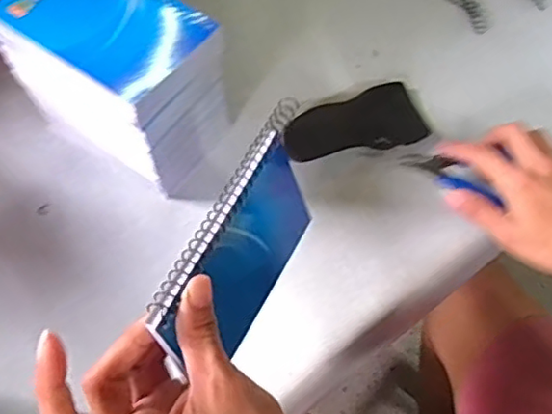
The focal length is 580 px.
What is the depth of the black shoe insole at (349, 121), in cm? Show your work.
Edges: (283, 142), (419, 111)
Real size ≈ 11.8 cm
Size in the image = √((419 − 283)² + (142 − 111)²) = 139 px
Depth = focal length × real size / size in the image = 580 × 11.8 / 139 = 49.2 cm
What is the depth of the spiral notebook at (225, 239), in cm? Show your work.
Edges: (299, 103), (154, 337)
Real size ≈ 15.4 cm
Size in the image = √((299 − 154)² + (337 − 103)²) = 275 px
Depth = focal length × real size / size in the image = 580 × 15.4 / 275 = 32.5 cm
